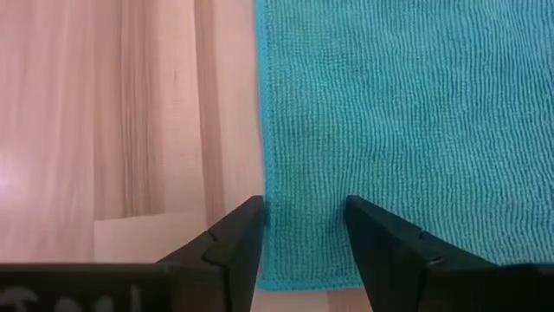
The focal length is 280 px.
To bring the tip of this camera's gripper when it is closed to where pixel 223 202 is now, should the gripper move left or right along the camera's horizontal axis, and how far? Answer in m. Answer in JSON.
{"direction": "left", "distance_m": 0.029}

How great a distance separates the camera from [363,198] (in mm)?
107

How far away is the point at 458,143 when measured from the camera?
109mm

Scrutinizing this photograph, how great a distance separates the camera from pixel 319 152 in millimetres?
107

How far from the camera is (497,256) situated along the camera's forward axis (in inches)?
4.07

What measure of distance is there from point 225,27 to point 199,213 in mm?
71

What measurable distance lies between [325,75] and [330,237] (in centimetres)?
6.3

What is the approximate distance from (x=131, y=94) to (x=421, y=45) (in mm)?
115

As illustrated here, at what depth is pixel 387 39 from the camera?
0.369 ft

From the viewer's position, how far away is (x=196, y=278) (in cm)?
4.3

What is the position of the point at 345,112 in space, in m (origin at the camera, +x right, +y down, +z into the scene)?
(0.026, -0.018, 0.108)

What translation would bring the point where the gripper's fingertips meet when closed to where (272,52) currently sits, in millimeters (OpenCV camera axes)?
(-13, -60, 1)

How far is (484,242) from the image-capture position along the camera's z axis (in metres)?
0.104

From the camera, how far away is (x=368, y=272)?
0.284 ft

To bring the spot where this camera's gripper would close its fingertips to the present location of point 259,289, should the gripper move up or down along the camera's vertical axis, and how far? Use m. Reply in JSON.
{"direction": "down", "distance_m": 0.029}

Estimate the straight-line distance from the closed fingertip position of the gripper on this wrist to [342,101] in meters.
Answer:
0.043

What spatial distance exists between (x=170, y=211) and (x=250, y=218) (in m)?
0.032

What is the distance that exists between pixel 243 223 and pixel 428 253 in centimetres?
4.7

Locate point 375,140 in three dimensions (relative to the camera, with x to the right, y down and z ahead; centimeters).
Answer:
(3.7, -0.6, 10.7)

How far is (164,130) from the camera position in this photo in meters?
0.102

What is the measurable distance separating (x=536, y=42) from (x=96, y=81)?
0.173 metres

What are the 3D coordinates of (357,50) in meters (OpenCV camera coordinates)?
(0.032, -0.043, 0.111)
